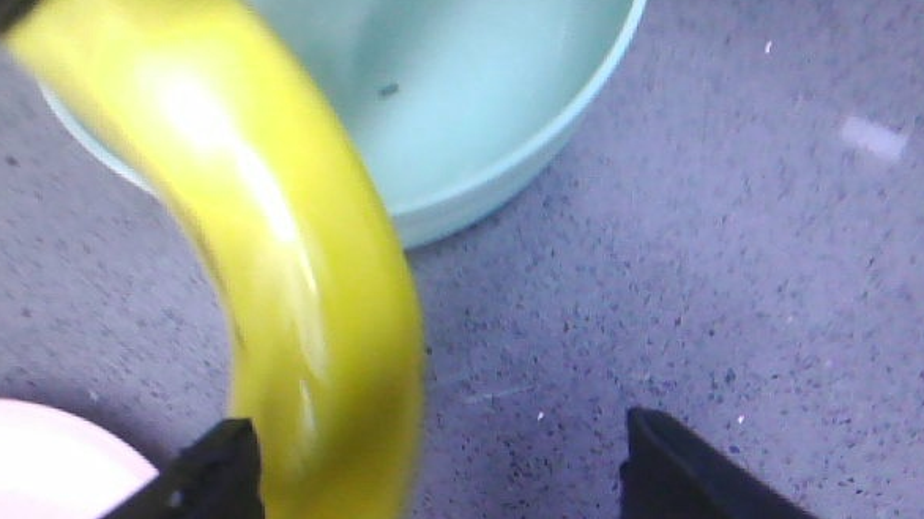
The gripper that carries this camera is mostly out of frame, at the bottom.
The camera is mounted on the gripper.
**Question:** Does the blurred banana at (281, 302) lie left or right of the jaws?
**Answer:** left

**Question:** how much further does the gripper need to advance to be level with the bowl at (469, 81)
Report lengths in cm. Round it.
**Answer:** approx. 23 centimetres

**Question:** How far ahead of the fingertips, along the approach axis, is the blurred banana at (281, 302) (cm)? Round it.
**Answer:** approx. 2 centimetres

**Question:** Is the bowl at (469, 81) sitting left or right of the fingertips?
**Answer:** right

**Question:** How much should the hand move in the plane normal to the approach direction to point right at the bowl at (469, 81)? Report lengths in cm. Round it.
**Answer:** right by 2 centimetres; up by 4 centimetres

